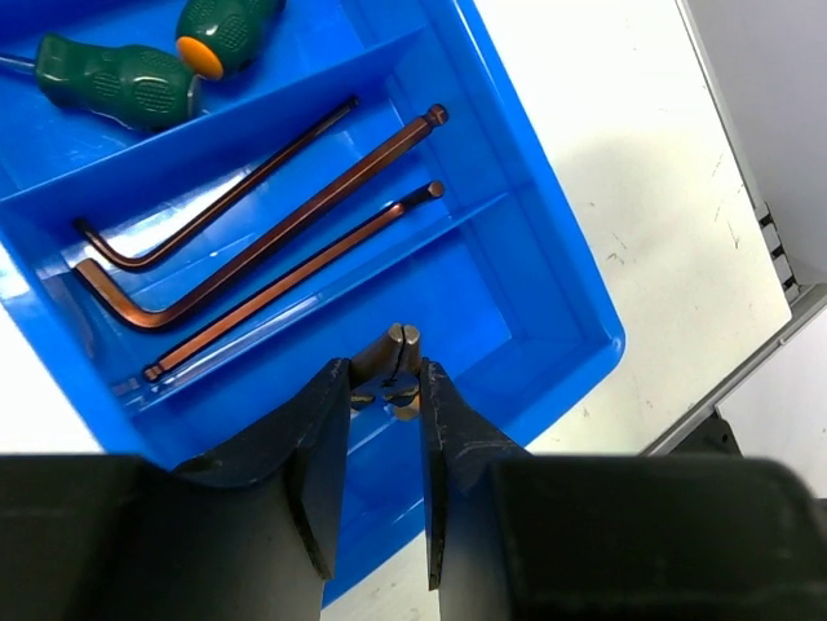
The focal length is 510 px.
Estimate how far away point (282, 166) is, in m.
0.254
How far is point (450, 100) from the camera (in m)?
0.233
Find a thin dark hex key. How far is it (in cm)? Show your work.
Location: (265, 296)
Endpoints: (144, 376), (440, 184)
Span in pixels = √((440 - 144)² + (376 - 184)²) = 353 px
Actual span ≈ 16.0 cm
Distance = focal length × actual span / span in pixels = 510 × 16.0 / 353 = 23.1 cm
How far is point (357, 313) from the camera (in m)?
0.267
